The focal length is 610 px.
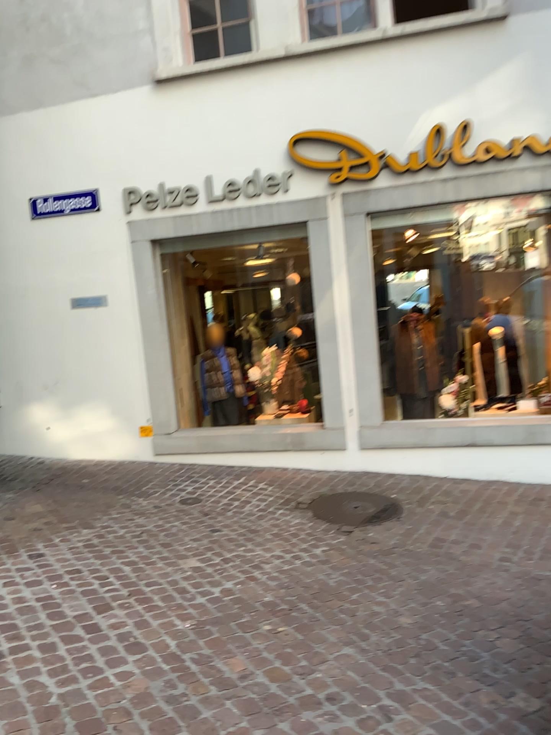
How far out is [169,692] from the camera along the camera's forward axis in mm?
2328

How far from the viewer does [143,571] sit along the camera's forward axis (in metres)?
3.45

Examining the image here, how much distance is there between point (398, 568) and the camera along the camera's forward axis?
3.58 metres

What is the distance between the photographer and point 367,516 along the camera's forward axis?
4.53 m

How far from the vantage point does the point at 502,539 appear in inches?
159

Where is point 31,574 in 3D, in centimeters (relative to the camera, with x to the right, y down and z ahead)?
(-135, 115, 335)

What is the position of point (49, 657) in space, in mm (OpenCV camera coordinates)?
(-943, 1209, 2527)

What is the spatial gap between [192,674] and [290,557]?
53.7 inches

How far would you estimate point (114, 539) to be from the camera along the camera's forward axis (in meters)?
3.94

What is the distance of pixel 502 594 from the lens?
3.25 m

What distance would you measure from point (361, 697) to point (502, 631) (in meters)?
0.90

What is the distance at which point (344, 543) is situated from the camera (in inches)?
158

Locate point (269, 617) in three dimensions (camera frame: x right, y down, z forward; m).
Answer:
(-0.03, 1.21, 2.94)

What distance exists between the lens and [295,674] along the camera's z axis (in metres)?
2.46
